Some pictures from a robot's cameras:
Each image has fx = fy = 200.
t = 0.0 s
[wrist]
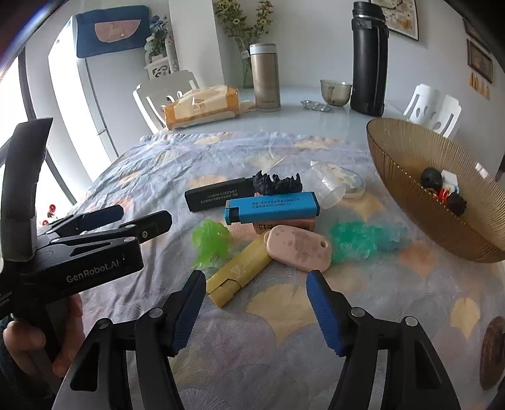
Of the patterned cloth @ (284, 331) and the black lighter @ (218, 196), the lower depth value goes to the patterned cloth.
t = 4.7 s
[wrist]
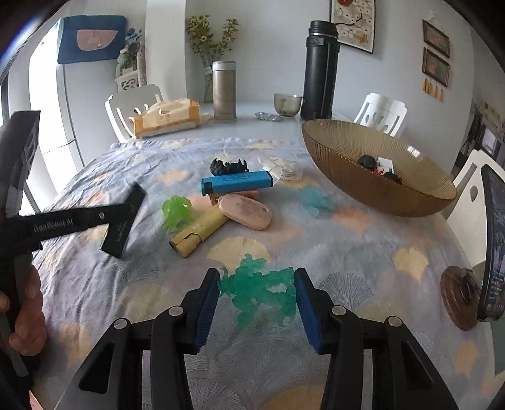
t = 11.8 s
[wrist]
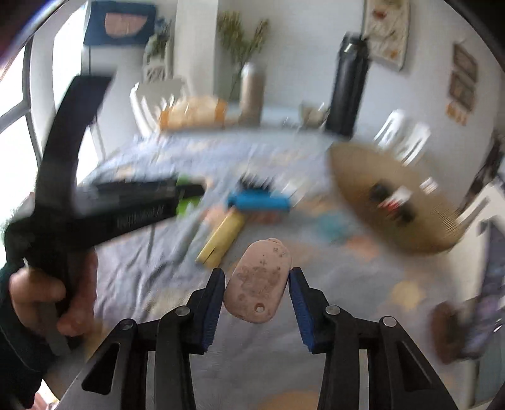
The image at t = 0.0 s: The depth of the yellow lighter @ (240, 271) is 0.15 meters.
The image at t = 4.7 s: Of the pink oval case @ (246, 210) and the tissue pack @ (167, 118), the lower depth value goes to the pink oval case.
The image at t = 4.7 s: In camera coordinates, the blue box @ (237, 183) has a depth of 0.21 meters.
